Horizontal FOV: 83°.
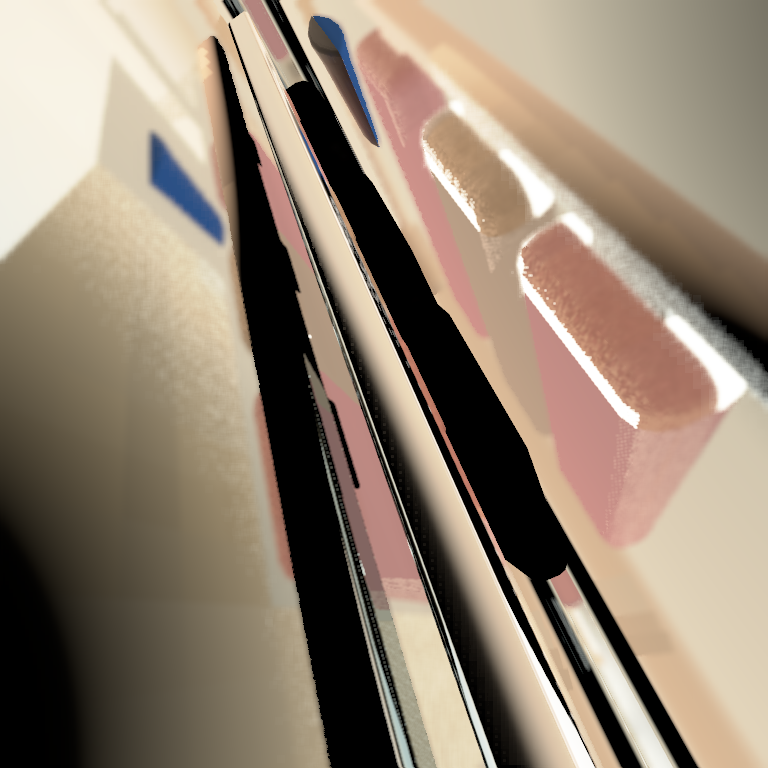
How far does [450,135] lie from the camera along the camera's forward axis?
0.253m

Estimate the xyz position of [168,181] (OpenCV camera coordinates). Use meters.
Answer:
(-0.127, -0.119, 0.255)

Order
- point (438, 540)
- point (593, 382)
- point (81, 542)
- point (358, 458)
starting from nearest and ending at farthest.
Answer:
1. point (81, 542)
2. point (593, 382)
3. point (438, 540)
4. point (358, 458)

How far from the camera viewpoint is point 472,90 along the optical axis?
184 millimetres

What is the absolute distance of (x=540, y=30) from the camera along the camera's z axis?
115 mm

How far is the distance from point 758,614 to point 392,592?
17.3 cm

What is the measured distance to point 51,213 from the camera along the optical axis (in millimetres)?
148

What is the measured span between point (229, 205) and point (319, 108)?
46.0 cm

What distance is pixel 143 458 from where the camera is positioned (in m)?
0.132

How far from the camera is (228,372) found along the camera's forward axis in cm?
20.8

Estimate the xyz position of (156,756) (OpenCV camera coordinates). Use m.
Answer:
(-0.049, 0.081, 0.093)

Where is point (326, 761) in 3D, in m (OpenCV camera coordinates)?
(-0.019, 0.122, 0.140)

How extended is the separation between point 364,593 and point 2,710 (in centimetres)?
16.9

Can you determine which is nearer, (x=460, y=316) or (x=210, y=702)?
(x=210, y=702)

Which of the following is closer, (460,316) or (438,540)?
(438,540)

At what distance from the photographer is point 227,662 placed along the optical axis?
12.3 cm

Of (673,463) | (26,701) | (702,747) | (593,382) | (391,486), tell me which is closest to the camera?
(26,701)

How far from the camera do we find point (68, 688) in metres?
0.085

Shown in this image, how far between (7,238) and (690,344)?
0.199 metres

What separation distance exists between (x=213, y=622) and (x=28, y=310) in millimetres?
102

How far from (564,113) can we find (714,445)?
4.46 inches

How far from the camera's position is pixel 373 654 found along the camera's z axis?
202mm

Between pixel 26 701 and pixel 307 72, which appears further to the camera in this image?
pixel 307 72
